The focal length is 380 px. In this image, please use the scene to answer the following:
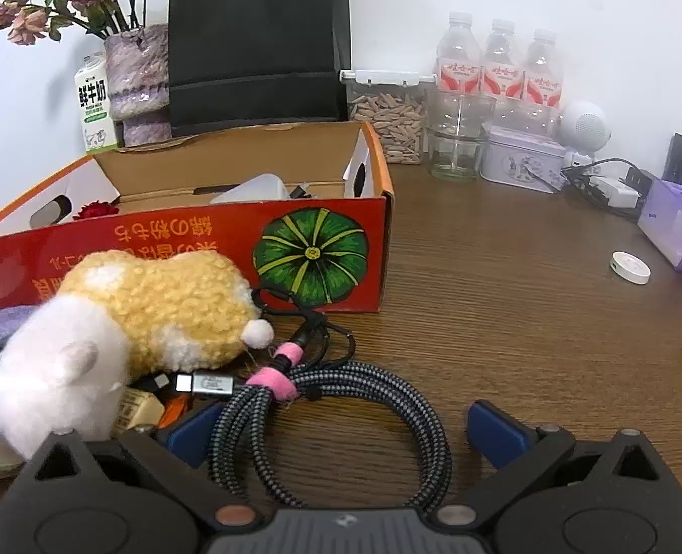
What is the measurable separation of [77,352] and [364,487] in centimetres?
11.3

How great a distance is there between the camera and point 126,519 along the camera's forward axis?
0.146 feet

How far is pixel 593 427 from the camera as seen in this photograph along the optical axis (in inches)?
5.45

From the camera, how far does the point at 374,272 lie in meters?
0.197

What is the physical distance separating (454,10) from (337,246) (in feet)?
1.585

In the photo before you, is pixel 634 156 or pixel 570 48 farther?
pixel 634 156

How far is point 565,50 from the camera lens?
0.418 metres

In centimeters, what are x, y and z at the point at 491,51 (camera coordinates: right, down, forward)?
(20.7, -32.4, 43.0)

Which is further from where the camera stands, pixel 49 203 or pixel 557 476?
pixel 49 203

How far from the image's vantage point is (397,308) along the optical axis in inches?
8.62

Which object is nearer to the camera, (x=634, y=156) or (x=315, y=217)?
(x=315, y=217)

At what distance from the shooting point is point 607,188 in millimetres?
400

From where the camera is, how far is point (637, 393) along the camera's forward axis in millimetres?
152

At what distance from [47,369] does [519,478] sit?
13.2 cm

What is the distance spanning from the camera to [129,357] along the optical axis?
0.131m

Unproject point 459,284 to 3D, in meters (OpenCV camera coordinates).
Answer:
(0.078, 0.004, 0.240)

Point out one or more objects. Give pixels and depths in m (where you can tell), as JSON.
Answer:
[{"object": "clear lidded container", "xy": [387, 122]}, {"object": "yellow-and-white plush toy", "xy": [144, 314], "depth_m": 0.135}, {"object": "coiled braided cable", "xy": [347, 406]}]

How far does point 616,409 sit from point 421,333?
11.7cm
